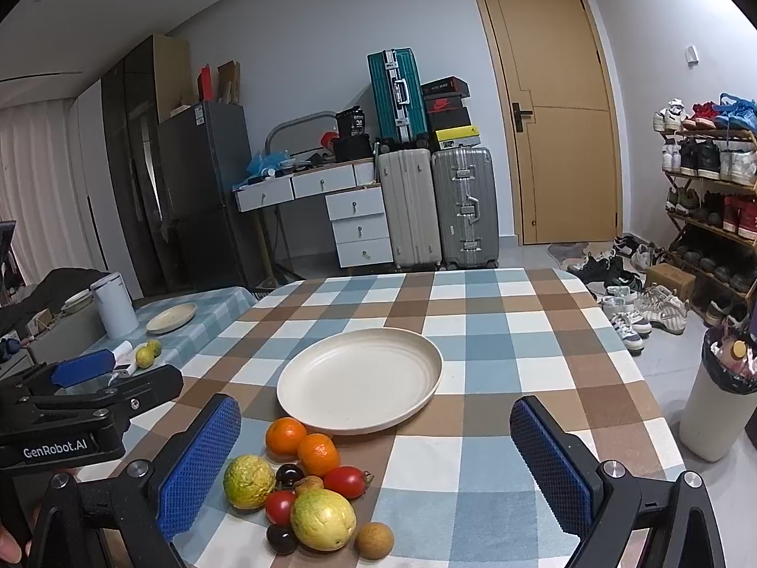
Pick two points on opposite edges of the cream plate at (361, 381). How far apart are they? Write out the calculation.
Actual size ≈ 19.0 cm
Edge pixels: (277, 394), (442, 369)
Apparent size = √((442 − 277)² + (394 − 369)²) = 167 px
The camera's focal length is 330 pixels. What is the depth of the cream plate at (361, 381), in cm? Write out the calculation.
Distance from the camera = focal length × actual size ÷ apparent size = 330 × 19.0 ÷ 167 = 37.5 cm
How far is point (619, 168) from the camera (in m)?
2.191
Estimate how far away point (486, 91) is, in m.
2.158
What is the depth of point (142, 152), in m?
2.122
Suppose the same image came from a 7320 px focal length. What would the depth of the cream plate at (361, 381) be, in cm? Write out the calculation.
Distance from the camera = focal length × actual size ÷ apparent size = 7320 × 19.0 ÷ 167 = 832.8 cm
